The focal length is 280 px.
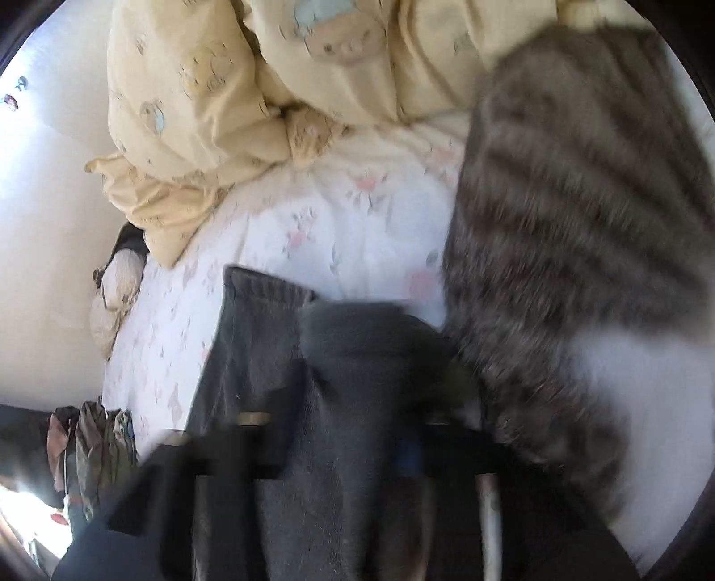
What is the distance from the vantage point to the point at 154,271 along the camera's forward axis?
25.24 inches

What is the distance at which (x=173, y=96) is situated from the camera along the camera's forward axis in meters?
0.151

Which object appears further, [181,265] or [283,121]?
[181,265]

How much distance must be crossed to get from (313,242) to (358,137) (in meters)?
0.110

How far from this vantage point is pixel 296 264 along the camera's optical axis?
0.727 ft

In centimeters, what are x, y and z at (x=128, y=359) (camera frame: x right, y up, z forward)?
(-59.3, -16.6, 56.1)

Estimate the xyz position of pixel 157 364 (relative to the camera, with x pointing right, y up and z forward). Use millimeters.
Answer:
(-319, -111, 376)

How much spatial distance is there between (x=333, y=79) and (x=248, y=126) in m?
0.113

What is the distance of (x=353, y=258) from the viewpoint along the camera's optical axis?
0.182 meters

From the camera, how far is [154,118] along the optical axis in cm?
18.1

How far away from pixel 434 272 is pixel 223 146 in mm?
208

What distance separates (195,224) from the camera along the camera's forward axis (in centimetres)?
41.1

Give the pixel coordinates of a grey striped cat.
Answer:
(581,233)

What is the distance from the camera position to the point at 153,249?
41.9 cm

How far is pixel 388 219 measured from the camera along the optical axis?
0.171m

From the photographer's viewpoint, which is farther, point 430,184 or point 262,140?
point 262,140

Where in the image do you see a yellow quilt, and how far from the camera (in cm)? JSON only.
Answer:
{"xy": [233, 98], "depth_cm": 15.9}

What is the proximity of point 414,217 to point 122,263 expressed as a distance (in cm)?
107.5
